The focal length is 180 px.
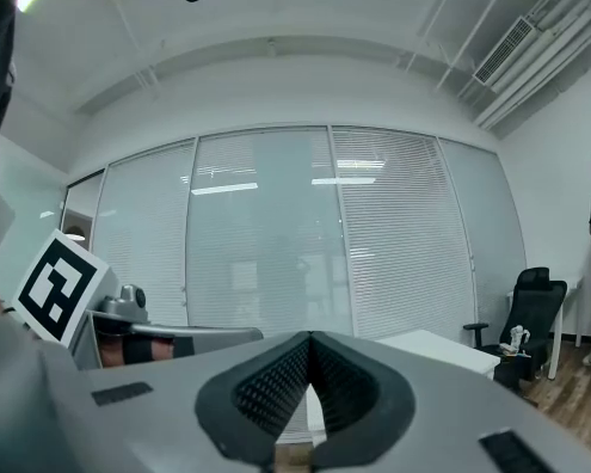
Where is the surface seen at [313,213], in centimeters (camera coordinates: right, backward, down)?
(11.3, -114.4, -14.9)

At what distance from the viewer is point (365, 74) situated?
1.423 meters

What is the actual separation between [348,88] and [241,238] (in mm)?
1622

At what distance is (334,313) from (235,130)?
1.480 metres

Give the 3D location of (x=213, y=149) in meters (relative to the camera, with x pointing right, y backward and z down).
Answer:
(-0.632, -1.251, -0.650)

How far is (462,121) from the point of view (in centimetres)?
133.3

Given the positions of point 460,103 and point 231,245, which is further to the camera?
point 460,103

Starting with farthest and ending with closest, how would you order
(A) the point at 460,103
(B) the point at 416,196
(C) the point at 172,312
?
(A) the point at 460,103
(B) the point at 416,196
(C) the point at 172,312

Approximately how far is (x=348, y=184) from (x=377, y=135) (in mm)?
574

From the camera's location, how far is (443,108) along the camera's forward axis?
1361 millimetres

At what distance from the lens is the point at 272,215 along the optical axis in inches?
44.95

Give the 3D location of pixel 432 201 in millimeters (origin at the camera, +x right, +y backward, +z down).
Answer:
(1061, -1159, -282)

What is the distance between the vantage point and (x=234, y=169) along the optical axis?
121.2 centimetres

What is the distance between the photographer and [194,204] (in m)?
1.158

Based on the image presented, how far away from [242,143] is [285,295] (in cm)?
111.5

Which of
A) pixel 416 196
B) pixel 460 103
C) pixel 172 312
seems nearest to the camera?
pixel 172 312

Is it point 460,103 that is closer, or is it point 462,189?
point 462,189

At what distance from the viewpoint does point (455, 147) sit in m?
1.271

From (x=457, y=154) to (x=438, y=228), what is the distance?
89.4 centimetres

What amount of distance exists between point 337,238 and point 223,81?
1815 millimetres

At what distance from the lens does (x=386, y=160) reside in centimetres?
123.0

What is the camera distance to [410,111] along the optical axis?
1.321 m

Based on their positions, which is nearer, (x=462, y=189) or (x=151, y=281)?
(x=151, y=281)
